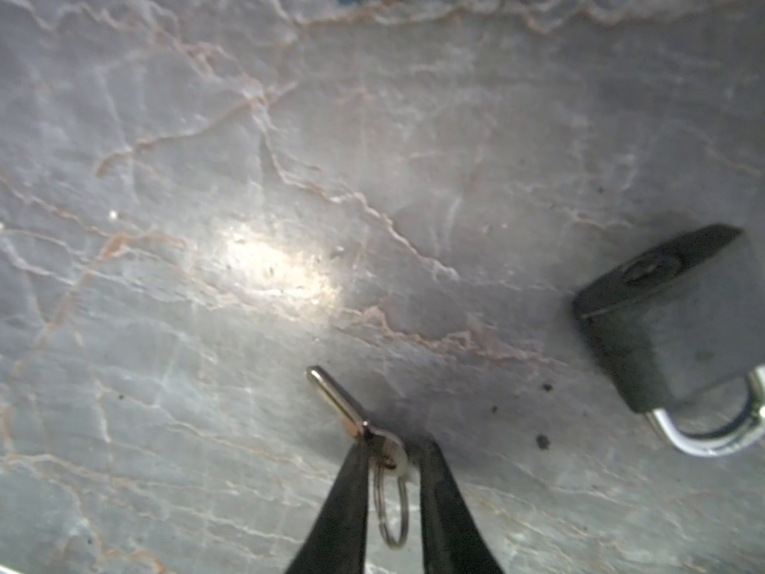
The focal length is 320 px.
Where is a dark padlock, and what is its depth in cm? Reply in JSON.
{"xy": [676, 317], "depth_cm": 6.5}
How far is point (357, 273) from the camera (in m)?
0.080
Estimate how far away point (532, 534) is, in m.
0.103
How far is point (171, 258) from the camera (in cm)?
8.4
